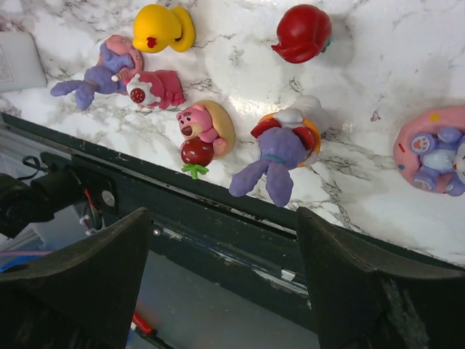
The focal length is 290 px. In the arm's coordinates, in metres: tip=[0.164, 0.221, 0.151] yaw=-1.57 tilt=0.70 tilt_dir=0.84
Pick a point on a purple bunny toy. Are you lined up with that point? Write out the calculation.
Purple bunny toy: pixel (97, 80)
Going straight down, the gripper lands at: (250, 190)
Error right in the picture: about -0.208 m
Error up in the picture: about 0.051 m
Picture right, in the arm's axes = (cos(yaw), sin(yaw)) = (cos(-1.57), sin(-1.57)) = (0.001, -1.000)
Picture up, in the arm's axes = (-sin(yaw), cos(yaw)) = (1.000, 0.001)
Move = error right * picture right + error up * picture up = -0.208 * (0.001, -1.000) + 0.051 * (1.000, 0.001) = (0.051, 0.208) m
Goal = tip + move = (0.164, 0.221) + (0.051, 0.208) = (0.215, 0.429) m
Distance to move = sqrt(0.051^2 + 0.208^2) = 0.214 m
Lined up (within 0.02 m)? 0.214 >= 0.02, so no
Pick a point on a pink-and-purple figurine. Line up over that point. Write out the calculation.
Pink-and-purple figurine: pixel (430, 142)
Going straight down, the gripper lands at: (250, 190)
Error right in the picture: about 0.087 m
Error up in the picture: about 0.023 m
Picture right, in the arm's axes = (cos(yaw), sin(yaw)) = (cos(-1.57), sin(-1.57)) = (0.001, -1.000)
Picture up, in the arm's axes = (-sin(yaw), cos(yaw)) = (1.000, 0.001)
Move = error right * picture right + error up * picture up = 0.087 * (0.001, -1.000) + 0.023 * (1.000, 0.001) = (0.023, -0.087) m
Goal = tip + move = (0.164, 0.221) + (0.023, -0.087) = (0.187, 0.134) m
Distance to move = sqrt(0.023^2 + (-0.087)^2) = 0.090 m
Lined up already (within 0.02 m)? 0.090 >= 0.02, so no
